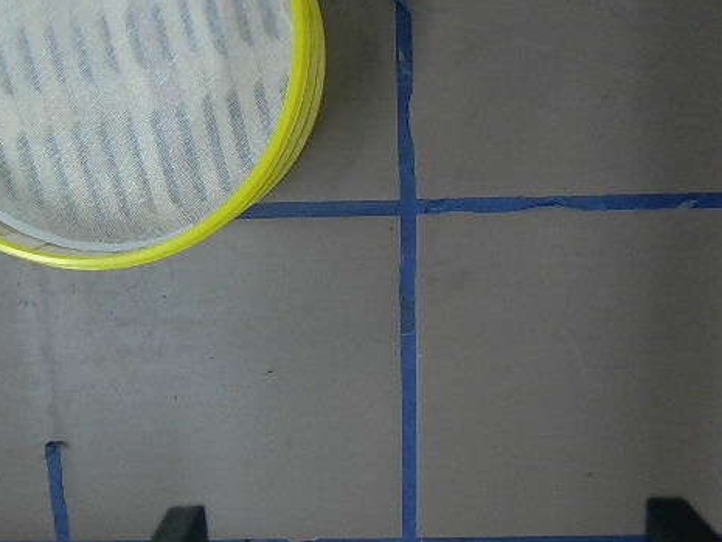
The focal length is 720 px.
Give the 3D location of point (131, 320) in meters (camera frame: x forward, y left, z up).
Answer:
(0.483, 0.153, -0.033)

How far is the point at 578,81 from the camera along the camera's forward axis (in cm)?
44.2

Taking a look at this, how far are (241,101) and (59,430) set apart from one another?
28.0cm

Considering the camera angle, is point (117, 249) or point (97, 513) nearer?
point (117, 249)

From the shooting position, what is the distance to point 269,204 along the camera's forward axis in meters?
0.464

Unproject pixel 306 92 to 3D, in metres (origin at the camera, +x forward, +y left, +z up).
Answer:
(0.343, 0.026, 0.085)

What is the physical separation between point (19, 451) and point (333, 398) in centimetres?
22.2

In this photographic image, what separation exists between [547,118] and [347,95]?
126mm

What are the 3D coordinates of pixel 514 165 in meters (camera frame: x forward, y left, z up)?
(0.454, -0.097, 0.067)

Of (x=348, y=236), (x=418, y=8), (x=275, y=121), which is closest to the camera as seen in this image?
(x=275, y=121)

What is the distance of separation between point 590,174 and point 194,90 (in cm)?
24.8

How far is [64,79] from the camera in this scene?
0.368m

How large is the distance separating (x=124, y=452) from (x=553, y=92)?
1.223 ft

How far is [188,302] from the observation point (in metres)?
0.479

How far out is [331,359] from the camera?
0.485 meters

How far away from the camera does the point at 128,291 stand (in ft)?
1.571

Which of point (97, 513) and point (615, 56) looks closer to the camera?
point (615, 56)

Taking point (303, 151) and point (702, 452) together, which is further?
point (702, 452)

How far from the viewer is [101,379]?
493mm

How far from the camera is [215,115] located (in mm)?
368

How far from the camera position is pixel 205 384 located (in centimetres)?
49.1

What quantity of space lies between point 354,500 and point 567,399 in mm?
162

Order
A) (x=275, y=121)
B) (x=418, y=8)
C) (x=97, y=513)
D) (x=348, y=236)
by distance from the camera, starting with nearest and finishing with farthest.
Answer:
1. (x=275, y=121)
2. (x=418, y=8)
3. (x=348, y=236)
4. (x=97, y=513)
